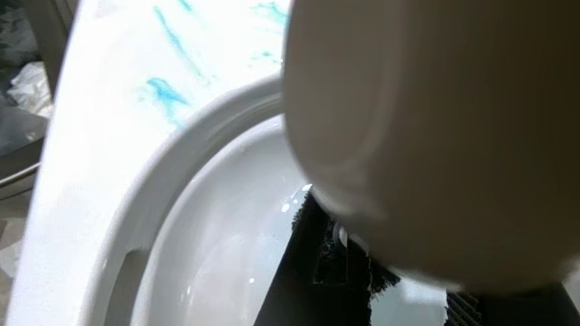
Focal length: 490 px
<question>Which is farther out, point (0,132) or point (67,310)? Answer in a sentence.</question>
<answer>Point (0,132) is the more distant one.</answer>
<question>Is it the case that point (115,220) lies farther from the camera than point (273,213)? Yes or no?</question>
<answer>No.</answer>
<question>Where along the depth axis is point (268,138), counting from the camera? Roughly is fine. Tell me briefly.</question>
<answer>Approximately 37 centimeters.</answer>
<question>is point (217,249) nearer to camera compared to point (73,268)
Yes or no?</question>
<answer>No.</answer>
